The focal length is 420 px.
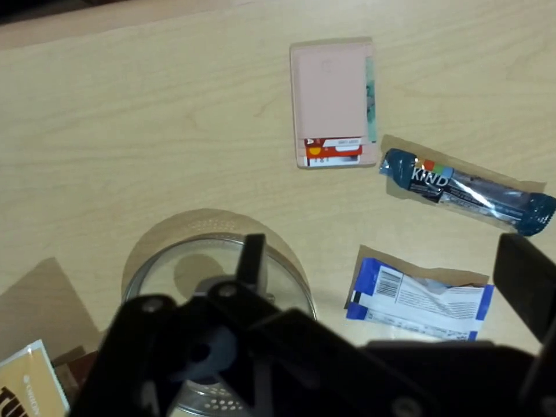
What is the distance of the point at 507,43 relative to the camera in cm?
37.4

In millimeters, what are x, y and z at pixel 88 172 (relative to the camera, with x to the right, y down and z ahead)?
(-195, -37, 453)

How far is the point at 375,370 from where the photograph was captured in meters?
0.077

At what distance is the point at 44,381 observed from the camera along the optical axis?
1.312 ft

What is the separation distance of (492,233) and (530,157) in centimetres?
8.1

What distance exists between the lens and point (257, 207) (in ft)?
1.440

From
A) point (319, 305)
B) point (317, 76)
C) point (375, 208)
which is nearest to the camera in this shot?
point (317, 76)

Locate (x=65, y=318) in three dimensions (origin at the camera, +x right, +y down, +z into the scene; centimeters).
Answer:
(-23.8, 12.4, 49.5)

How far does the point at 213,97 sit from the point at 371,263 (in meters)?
0.227

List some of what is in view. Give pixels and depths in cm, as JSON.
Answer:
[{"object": "KIND bar", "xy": [467, 193], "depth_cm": 39.0}]

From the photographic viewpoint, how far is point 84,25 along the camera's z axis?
0.419m

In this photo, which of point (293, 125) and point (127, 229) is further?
point (127, 229)

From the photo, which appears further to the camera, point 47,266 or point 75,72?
point 47,266

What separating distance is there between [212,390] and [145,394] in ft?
1.466

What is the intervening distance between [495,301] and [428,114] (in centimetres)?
20.7

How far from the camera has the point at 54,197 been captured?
464 millimetres

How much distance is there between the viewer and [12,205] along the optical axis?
47.2cm

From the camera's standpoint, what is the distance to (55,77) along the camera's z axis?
0.434 metres
